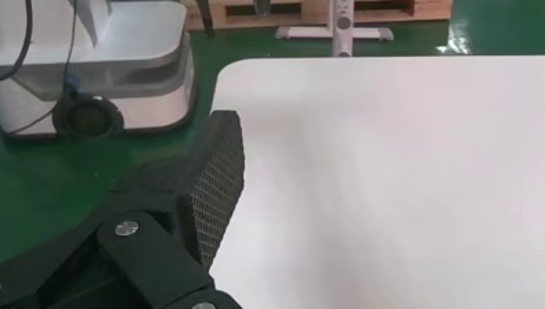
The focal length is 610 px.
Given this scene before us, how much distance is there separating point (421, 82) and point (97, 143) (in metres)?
1.30

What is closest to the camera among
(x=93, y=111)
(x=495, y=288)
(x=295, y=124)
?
(x=495, y=288)

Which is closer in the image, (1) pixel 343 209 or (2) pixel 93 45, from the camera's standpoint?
(1) pixel 343 209

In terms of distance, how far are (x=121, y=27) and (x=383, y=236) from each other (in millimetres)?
1409

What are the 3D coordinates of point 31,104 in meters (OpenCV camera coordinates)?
(-0.638, -0.141, 1.788)

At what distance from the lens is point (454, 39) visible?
2.31m

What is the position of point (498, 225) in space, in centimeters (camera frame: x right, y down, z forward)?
(23.3, 7.5, 60.4)

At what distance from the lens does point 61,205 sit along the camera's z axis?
5.650ft

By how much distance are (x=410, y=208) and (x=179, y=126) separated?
1357 mm

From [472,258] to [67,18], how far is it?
4.207 ft

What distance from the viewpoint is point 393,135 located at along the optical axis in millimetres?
741

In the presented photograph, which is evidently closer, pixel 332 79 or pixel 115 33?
pixel 332 79

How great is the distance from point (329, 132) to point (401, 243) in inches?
7.91

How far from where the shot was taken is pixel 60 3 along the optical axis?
1542mm

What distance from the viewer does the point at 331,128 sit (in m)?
0.77

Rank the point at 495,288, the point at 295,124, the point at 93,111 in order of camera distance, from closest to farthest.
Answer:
1. the point at 495,288
2. the point at 295,124
3. the point at 93,111

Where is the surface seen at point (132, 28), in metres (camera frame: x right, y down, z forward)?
(-0.394, -0.365, 1.822)

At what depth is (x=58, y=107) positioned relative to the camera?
67.53 inches

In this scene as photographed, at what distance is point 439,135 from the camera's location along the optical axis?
73.0cm

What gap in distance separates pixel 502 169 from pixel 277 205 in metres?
0.26

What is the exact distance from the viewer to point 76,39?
66.02 inches

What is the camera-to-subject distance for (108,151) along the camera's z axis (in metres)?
1.88

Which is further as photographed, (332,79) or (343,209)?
(332,79)
